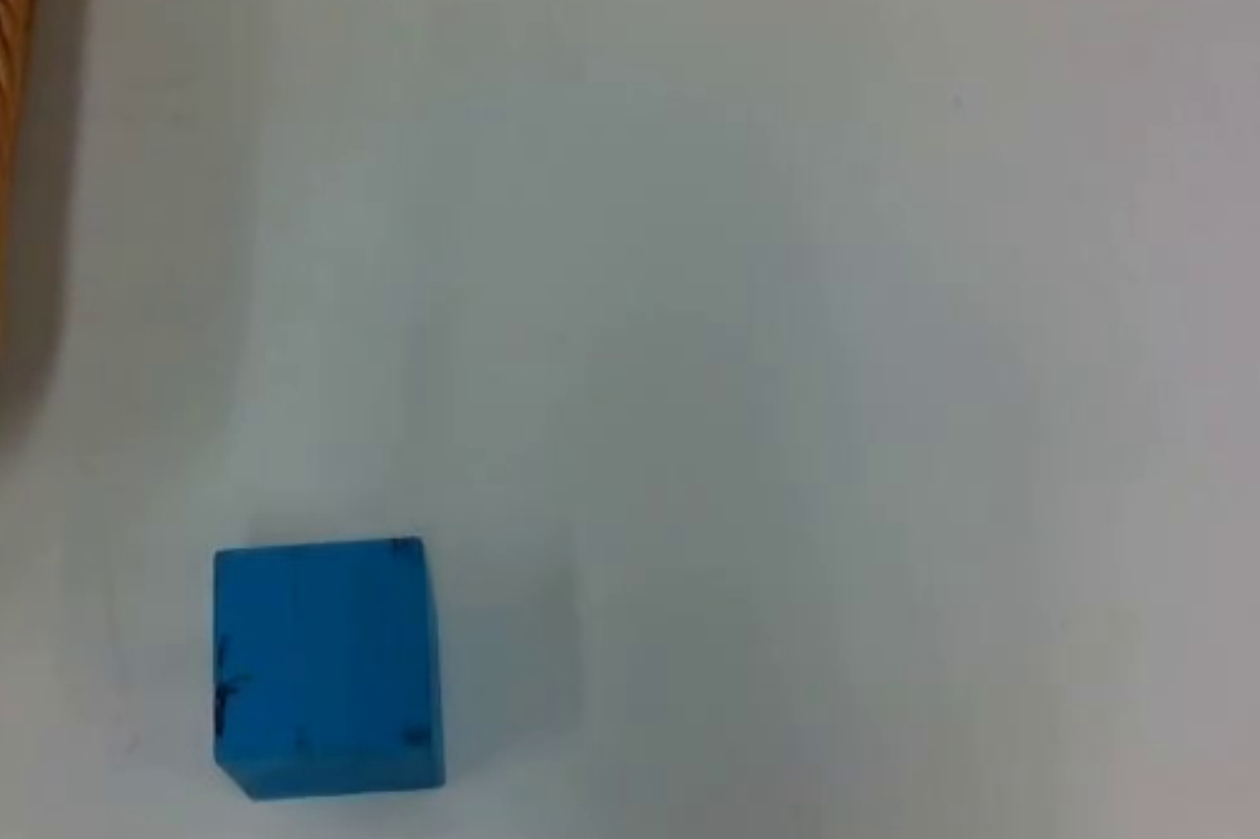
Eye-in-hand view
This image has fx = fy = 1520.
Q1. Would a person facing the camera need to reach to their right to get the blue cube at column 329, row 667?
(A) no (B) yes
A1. B

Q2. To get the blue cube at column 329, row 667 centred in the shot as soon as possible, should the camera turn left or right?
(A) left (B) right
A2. A

